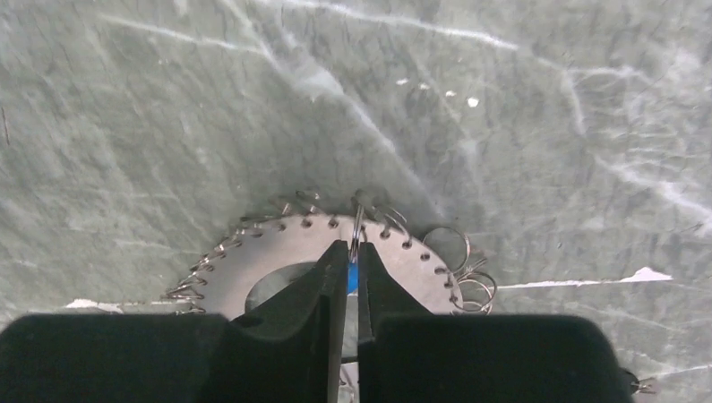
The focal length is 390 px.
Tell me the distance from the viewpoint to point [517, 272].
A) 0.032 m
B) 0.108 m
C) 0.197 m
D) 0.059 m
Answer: C
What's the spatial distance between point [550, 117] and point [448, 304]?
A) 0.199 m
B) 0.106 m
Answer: B
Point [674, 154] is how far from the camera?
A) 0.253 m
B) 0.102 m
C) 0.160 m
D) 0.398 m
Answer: C
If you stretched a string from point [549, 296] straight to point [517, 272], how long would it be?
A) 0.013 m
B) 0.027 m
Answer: B
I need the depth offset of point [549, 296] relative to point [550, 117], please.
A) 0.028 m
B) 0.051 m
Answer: B
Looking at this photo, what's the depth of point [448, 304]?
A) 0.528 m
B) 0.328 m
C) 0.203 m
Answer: C
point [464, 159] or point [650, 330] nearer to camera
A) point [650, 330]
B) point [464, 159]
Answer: B
